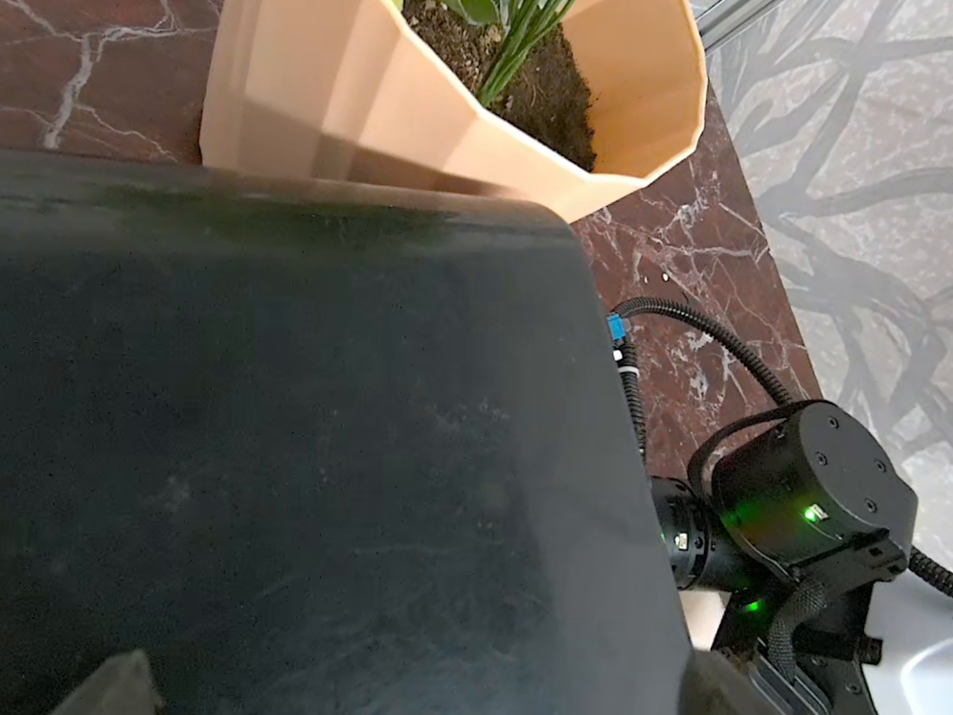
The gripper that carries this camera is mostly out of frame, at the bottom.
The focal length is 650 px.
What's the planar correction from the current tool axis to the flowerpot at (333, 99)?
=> You'd move 2.6 cm to the left and 5.2 cm up.
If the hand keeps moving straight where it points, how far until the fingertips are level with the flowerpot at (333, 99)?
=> Approx. 16.4 cm.
